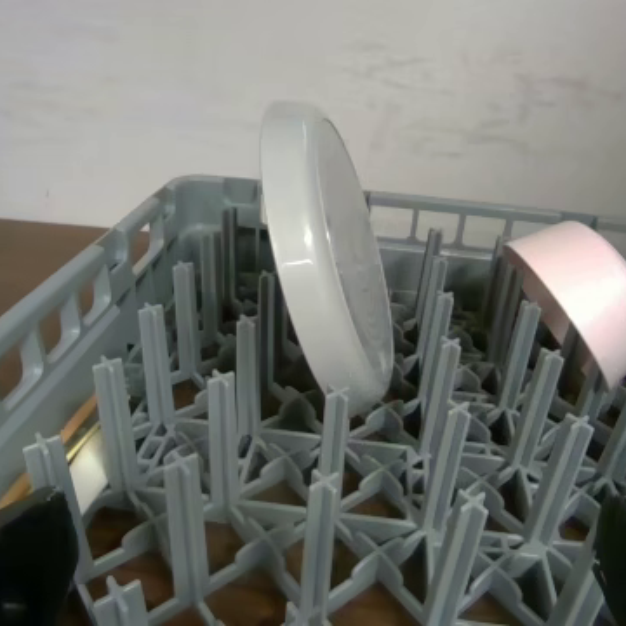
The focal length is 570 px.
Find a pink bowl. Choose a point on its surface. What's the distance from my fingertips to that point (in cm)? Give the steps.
Where the fingertips would meet: pixel (336, 518), depth ≈ 9.5 cm
Pink bowl: pixel (588, 293), depth ≈ 33.0 cm
Ahead = object depth - fingertip depth = 33.0 - 9.5 = 23.5 cm
Right of the fingertips ≈ 14.7 cm
Down from the fingertips ≈ -4.6 cm
Distance = √(ahead² + right² + down²) = √(23.5² + 14.7² + (-4.6)²) = 28.1 cm
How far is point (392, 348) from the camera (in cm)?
36.3
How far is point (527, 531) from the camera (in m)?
0.28
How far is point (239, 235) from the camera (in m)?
0.46
